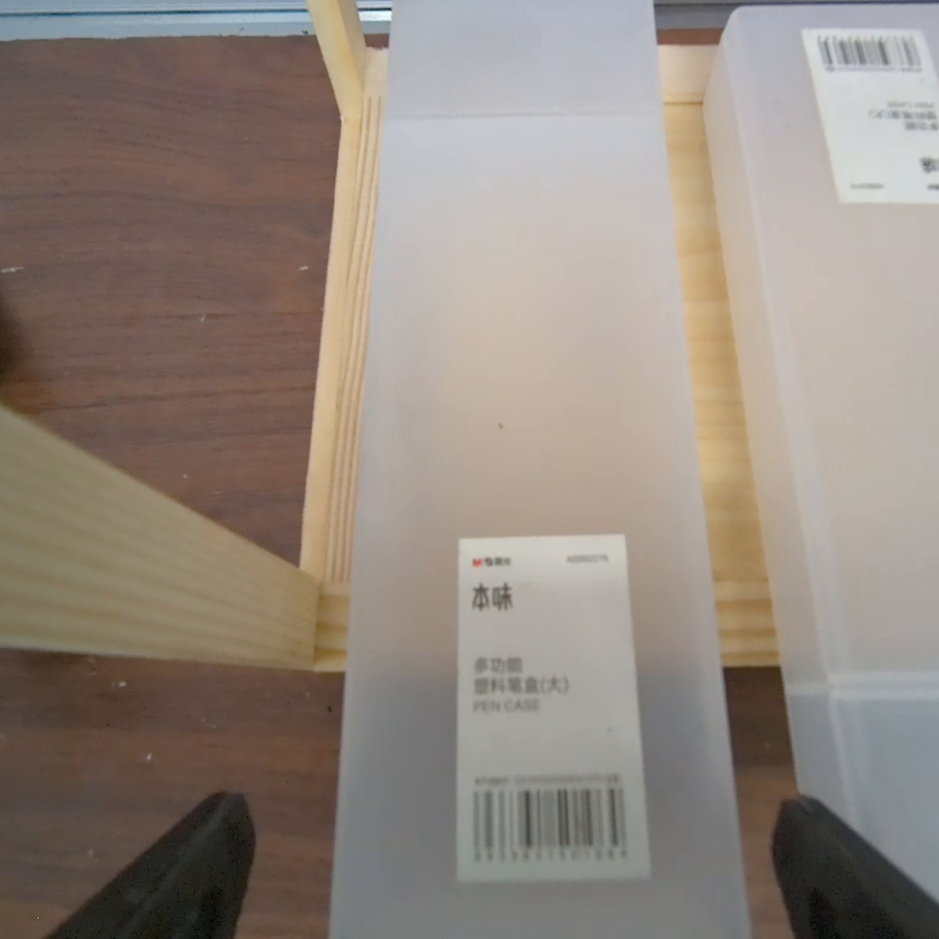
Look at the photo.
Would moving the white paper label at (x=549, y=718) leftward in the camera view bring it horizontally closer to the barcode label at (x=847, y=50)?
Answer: No.
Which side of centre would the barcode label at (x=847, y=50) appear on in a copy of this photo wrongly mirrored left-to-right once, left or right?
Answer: Left.
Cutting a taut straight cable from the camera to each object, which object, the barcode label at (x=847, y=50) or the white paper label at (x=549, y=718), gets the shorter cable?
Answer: The white paper label.
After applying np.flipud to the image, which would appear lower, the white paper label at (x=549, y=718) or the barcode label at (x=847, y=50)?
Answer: The barcode label.
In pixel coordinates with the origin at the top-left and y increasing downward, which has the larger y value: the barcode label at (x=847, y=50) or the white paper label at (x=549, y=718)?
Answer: The white paper label.
